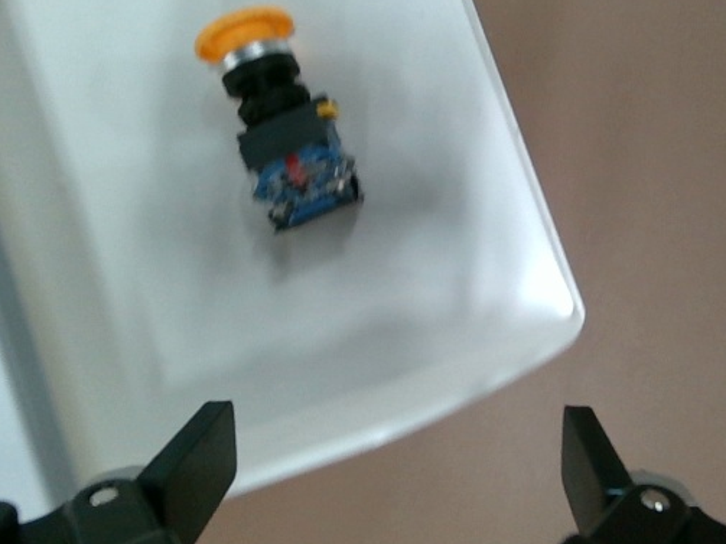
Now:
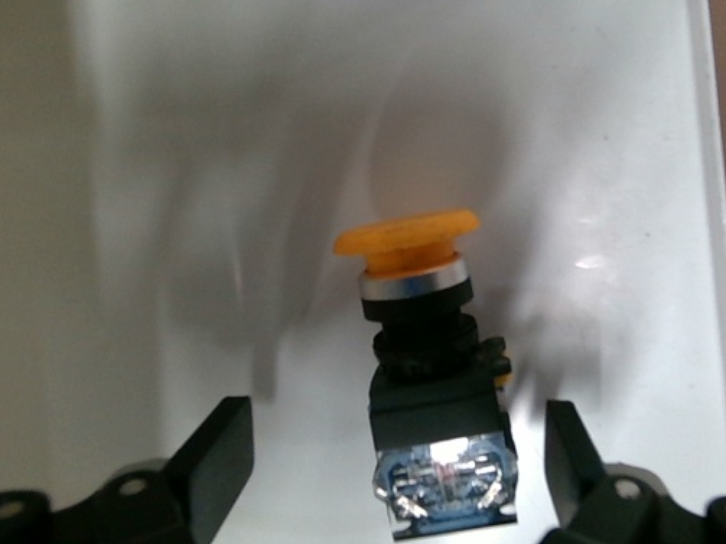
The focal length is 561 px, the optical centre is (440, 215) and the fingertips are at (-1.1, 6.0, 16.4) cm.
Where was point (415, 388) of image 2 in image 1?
[265, 123]
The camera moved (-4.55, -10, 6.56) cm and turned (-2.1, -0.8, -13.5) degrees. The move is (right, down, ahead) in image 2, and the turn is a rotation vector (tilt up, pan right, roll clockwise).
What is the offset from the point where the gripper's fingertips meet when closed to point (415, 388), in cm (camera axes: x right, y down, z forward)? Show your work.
Match in image 1: (265, 123)
Lens distortion: small
Without the rotation = (265, 123) rotated by (2.1, 0.8, 13.5) degrees = (301, 65)
Parallax in y = 65 − 388 = -323 px
Pixels from centre = 65 − 215 = -150 px
Depth = (focal length × move down − pixels from centre × move ahead) / parallax = (561 × (-10) − (-150) × 6.56) / (-323) = (-5610 − (-984)) / (-323) = -4626 / (-323) = 14.3 cm
Right of the camera = (x − centre x) × depth / focal length = (415 − 440) × 14.3 / 561 = -0.6 cm
Down from the camera = (y − centre y) × depth / focal length = (388 − 215) × 14.3 / 561 = 4.4 cm
From the fingertips = (right, down, depth) − fingertips = (-0.6, 4.4, 14.3) − (-1.1, 6.0, 16.4) = (0.5, -1.6, -2.1) cm
Would closing now pinch that exact spot? maybe
